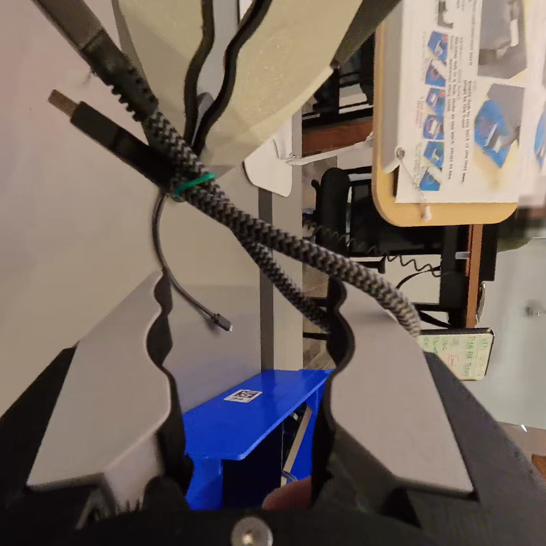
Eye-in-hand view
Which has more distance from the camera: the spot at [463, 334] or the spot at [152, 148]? The spot at [463, 334].
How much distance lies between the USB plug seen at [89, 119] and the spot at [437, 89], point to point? 0.437 meters.
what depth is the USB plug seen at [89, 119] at 0.094 meters.
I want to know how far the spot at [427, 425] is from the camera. 0.071 meters.
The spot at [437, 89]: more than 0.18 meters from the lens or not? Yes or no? Yes.
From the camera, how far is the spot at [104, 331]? 0.091 meters.
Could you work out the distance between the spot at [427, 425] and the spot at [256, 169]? 0.432 meters.
